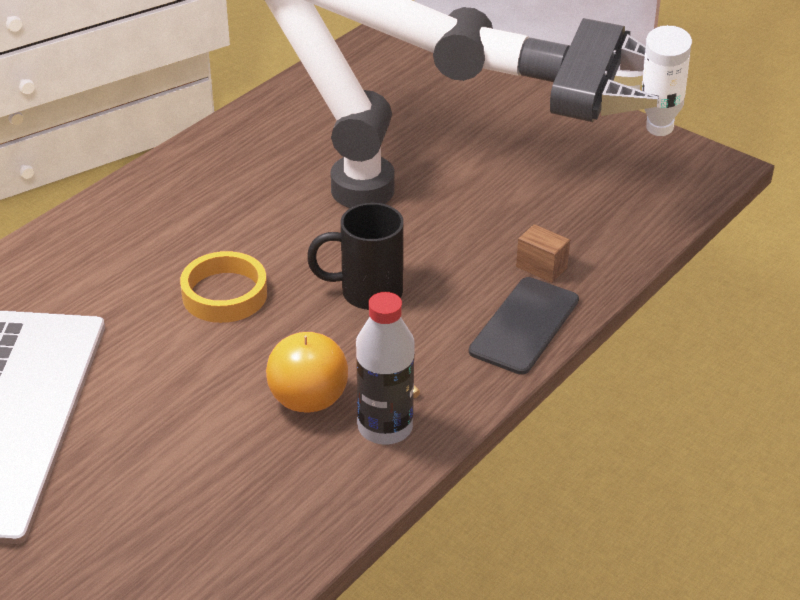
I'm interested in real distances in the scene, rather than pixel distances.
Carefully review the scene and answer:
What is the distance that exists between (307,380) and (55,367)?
0.274 metres

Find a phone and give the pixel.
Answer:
(524, 325)

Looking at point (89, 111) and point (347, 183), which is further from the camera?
point (89, 111)

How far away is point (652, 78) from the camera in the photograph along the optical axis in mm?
1477

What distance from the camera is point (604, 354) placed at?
2509 millimetres

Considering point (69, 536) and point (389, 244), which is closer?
point (69, 536)

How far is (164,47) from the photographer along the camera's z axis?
2.725 m

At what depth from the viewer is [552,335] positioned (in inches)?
58.32

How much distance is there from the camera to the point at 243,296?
150.0 cm

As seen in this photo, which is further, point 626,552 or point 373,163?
point 626,552

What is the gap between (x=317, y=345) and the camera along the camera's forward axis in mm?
1368

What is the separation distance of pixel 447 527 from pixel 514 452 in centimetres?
19.8

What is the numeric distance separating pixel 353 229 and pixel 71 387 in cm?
34.2

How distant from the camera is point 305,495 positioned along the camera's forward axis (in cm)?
131.8

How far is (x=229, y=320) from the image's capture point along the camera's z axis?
150.3 centimetres

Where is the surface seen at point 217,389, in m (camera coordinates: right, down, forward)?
(-0.185, 0.091, 1.426)

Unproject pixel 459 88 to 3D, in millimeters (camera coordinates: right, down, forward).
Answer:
(79, -281, 1865)

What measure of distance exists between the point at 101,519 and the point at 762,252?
176.8cm
